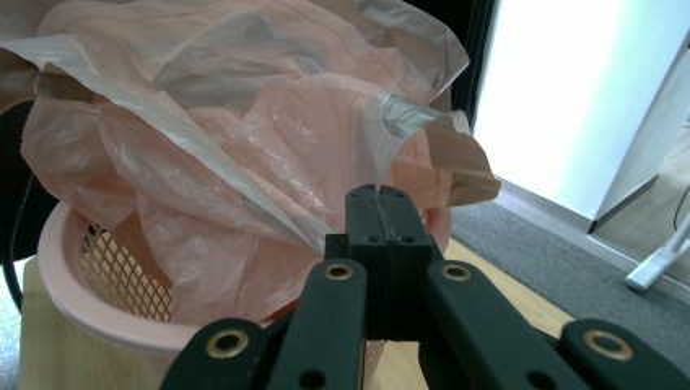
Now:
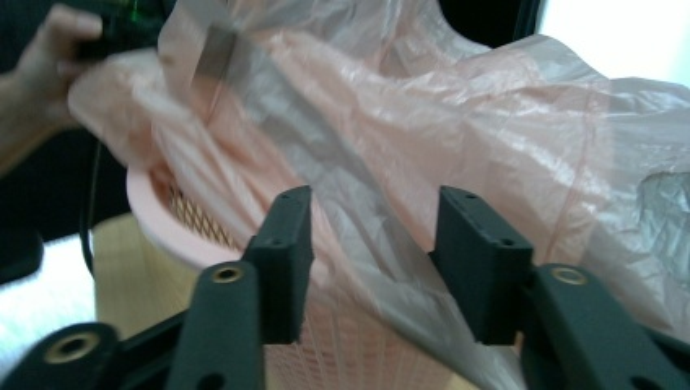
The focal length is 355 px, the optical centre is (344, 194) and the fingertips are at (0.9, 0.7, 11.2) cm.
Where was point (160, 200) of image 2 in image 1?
[66, 260]
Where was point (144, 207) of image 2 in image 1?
[50, 271]
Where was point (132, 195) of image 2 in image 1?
[41, 254]
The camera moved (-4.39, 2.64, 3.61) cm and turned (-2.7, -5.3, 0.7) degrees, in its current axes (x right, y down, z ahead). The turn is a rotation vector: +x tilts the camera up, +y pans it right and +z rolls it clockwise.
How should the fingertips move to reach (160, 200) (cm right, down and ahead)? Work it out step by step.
Same point in image 1: (66, 260)
Lens distortion: small
Corrected for the turn = (66, 260) rotated by (2.7, 5.3, -0.7) degrees = (118, 242)
Disparity in x = 118 - 160 = -42 px
Pixels from centre = 118 - 344 = -226 px
Depth = (focal length × move right - pixels from centre × move ahead) / disparity = (355 × (-4.39) - (-226) × 3.61) / (-42) = (-1558.45 - (-815.86)) / (-42) = -742.59 / (-42) = 17.7 cm
Right of the camera = (x - centre x) × depth / focal length = (160 - 344) × 17.7 / 355 = -9.2 cm
Down from the camera = (y - centre y) × depth / focal length = (200 - 194) × 17.7 / 355 = 0.3 cm
From the fingertips = (right, down, depth) - fingertips = (-9.2, 0.3, 17.7) - (0.9, 0.7, 11.2) = (-10.1, -0.4, 6.5) cm
Between the fingers? no
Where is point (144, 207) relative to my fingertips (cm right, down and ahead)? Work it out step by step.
Same point in image 1: (50, 271)
Lens distortion: small
Corrected for the turn = (50, 271) rotated by (2.7, 5.3, -0.7) degrees = (105, 252)
Disparity in y = 252 - 207 = 45 px
Pixels from centre = 252 - 194 = 58 px
Depth = (focal length × move down - pixels from centre × move ahead) / disparity = (355 × 2.64 - 58 × 3.61) / 45 = (937.2 - 209.38) / 45 = 727.82 / 45 = 16.2 cm
Right of the camera = (x - centre x) × depth / focal length = (144 - 344) × 16.2 / 355 = -9.1 cm
Down from the camera = (y - centre y) × depth / focal length = (207 - 194) × 16.2 / 355 = 0.6 cm
From the fingertips = (right, down, depth) - fingertips = (-9.1, 0.6, 16.2) - (0.9, 0.7, 11.2) = (-10.0, -0.1, 5.0) cm
Between the fingers? no
